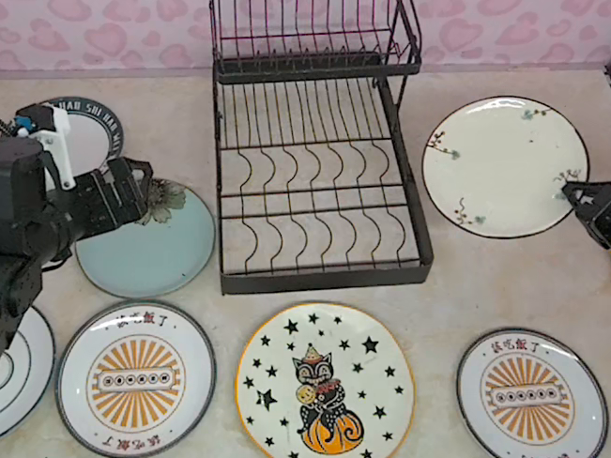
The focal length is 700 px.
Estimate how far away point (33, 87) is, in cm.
122.4
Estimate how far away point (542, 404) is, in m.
0.86
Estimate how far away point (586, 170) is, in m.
0.85
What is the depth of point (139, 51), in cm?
123.8
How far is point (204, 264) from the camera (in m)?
0.97
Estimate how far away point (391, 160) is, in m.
1.08
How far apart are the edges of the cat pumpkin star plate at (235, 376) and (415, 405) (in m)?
0.22
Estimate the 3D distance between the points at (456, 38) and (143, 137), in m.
0.56
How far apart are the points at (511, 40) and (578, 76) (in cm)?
13.7
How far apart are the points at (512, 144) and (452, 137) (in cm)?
7.7
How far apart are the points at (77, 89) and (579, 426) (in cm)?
90.1
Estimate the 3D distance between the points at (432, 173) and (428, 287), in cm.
16.2
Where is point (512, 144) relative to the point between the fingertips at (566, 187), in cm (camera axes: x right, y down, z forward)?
-3.9, -5.1, 6.9
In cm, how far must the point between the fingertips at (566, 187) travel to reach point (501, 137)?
11.0
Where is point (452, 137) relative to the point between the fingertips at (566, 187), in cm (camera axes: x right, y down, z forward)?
-11.4, -6.0, 8.1
